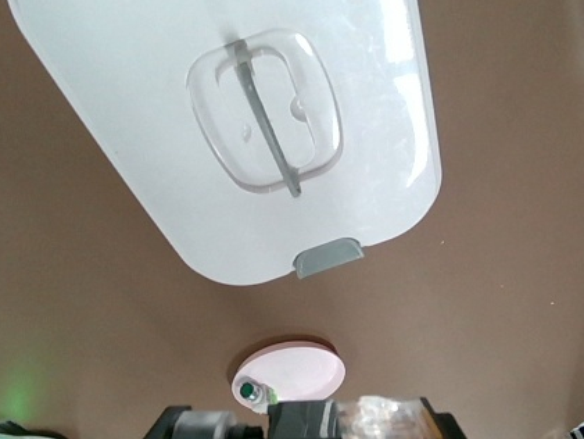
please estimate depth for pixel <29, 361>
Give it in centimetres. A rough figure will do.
77cm
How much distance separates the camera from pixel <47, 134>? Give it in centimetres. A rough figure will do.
55cm
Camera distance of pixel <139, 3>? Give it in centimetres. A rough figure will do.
33cm
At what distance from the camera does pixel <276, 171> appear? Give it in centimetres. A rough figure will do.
43cm
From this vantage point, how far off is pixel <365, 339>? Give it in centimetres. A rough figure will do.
86cm
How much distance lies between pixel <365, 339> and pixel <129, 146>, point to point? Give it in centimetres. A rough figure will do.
57cm
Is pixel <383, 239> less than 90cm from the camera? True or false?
true
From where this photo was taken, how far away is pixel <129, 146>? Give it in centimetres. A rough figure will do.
39cm
